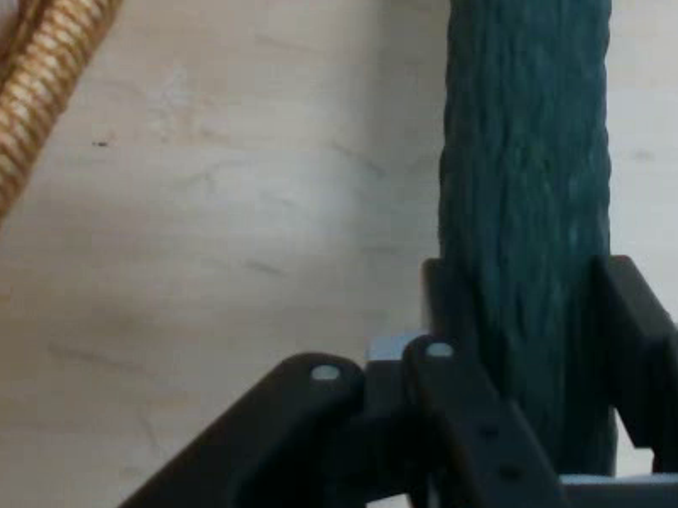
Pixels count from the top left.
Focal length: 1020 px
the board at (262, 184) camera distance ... 0.27 meters.
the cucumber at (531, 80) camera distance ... 0.19 meters.
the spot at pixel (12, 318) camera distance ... 0.26 meters.
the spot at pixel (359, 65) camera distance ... 0.28 meters.
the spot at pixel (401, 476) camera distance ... 0.15 meters.
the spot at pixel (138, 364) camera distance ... 0.26 meters.
